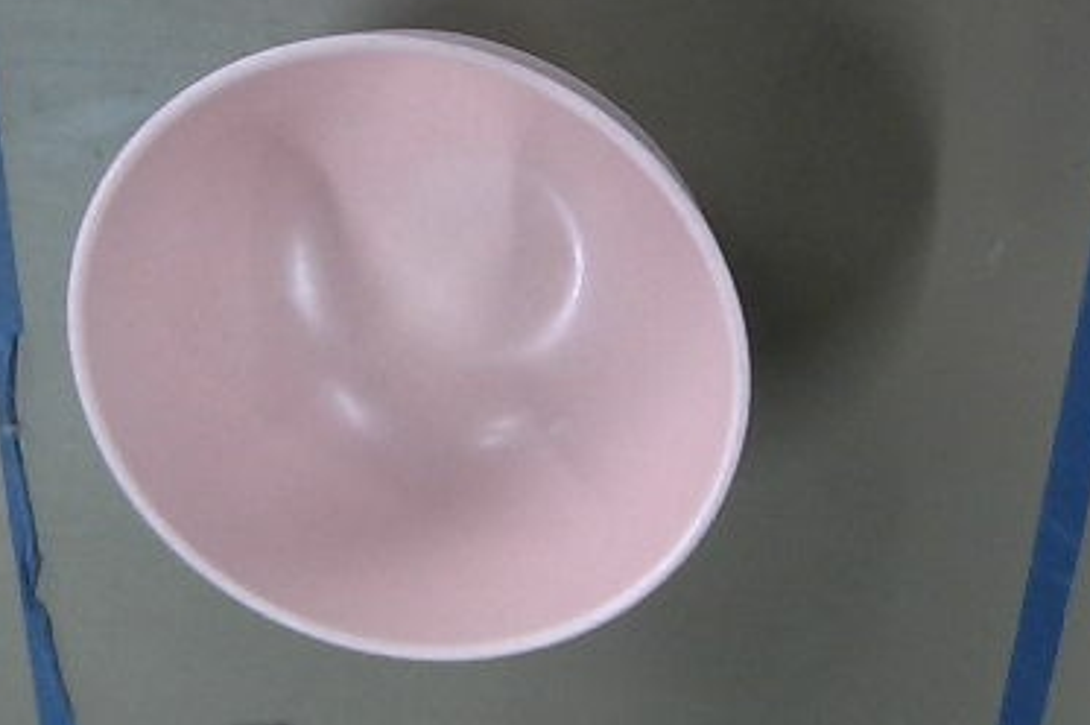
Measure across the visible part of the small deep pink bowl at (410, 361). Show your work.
Actual size ≈ 11.8 cm
Opposite edges: (71, 344), (746, 344)
Size in pixels = 746 - 71 = 675 px
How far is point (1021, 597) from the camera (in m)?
0.299
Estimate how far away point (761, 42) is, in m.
0.259
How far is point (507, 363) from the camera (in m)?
0.286
